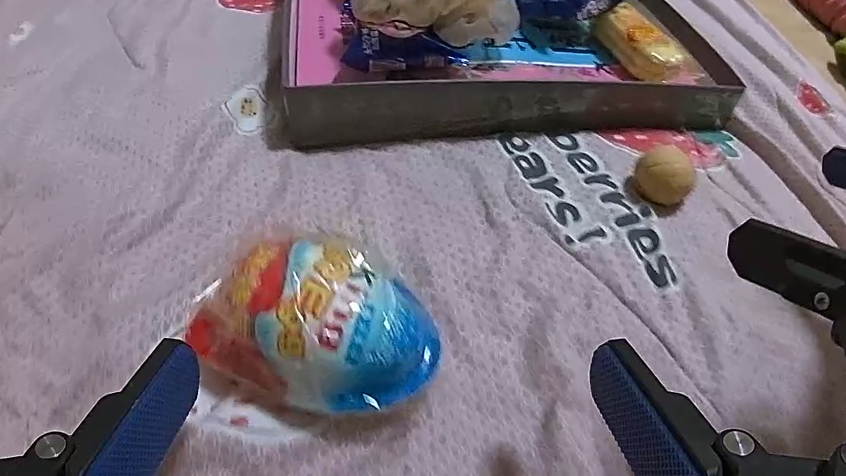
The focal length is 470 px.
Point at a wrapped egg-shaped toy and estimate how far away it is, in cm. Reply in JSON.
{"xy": [331, 333], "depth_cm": 11.9}
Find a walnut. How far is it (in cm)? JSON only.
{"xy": [664, 177], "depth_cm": 20.3}
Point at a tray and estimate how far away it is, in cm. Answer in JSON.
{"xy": [483, 120], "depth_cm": 24.6}
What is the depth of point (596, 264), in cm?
18.9
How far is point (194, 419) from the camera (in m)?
0.13
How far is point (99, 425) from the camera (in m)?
0.07
